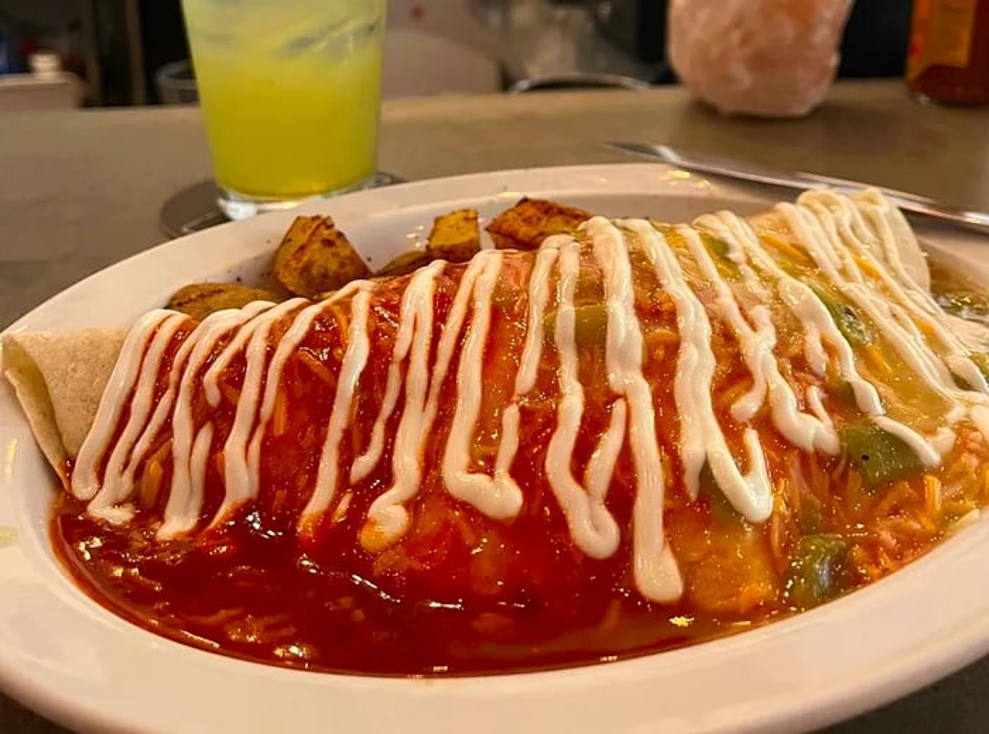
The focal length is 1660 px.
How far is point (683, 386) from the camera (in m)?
0.407
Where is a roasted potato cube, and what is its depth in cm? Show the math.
Location: (215, 298)
Edge pixels: (167, 304), (276, 294)
Apparent size = sqrt((276 - 167)^2 + (304 - 294)^2) = 109 px
Real size: about 3.2 cm
Distance = focal length * real size / apparent size = 1660 * 3.2 / 109 = 48.7 cm
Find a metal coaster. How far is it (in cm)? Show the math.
Location: (206, 211)
Edge pixels: (158, 216), (401, 179)
Apparent size = sqrt((401 - 158)^2 + (216 - 179)^2) = 246 px
Real size: about 9.8 cm
Distance = focal length * real size / apparent size = 1660 * 9.8 / 246 = 66.1 cm
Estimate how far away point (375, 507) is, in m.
0.403
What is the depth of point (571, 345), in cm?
41.5
